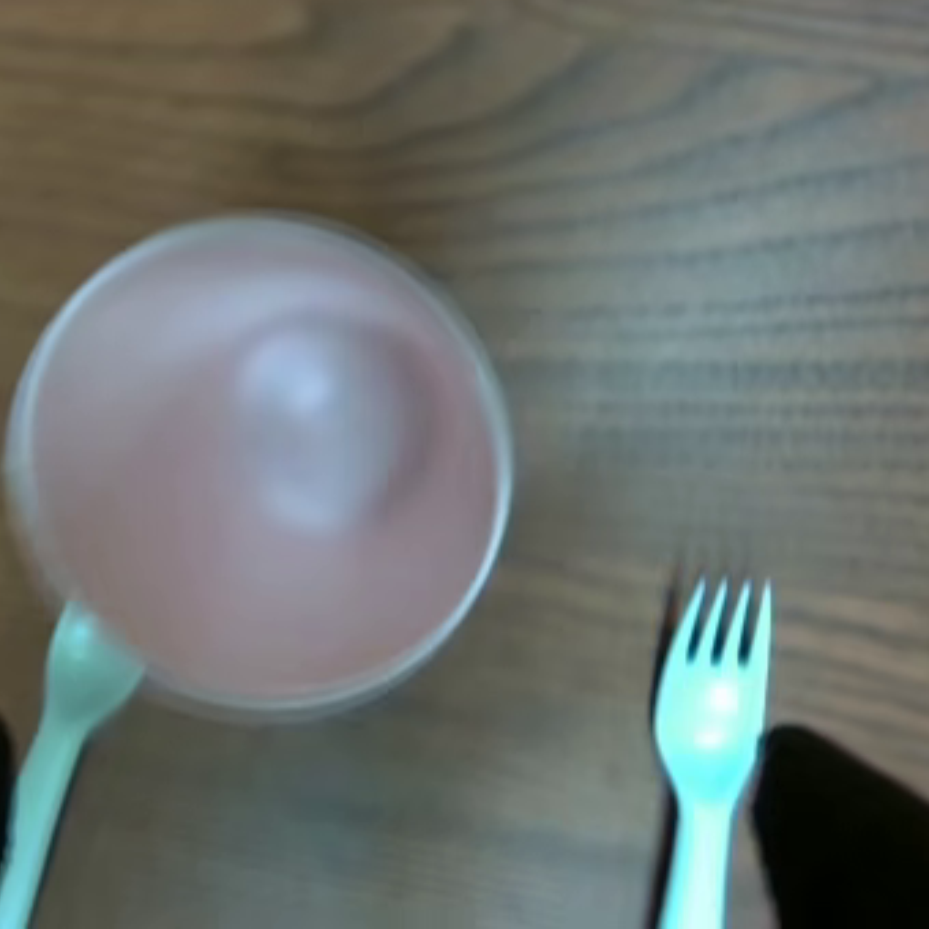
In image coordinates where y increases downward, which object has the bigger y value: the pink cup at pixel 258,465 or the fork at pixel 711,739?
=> The fork
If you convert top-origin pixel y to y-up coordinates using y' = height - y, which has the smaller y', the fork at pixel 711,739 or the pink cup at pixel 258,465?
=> The fork
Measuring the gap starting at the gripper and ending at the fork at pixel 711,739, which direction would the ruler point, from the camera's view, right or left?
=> Right
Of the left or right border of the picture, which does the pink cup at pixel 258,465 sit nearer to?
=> Left
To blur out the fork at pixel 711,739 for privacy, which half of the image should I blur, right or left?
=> Right
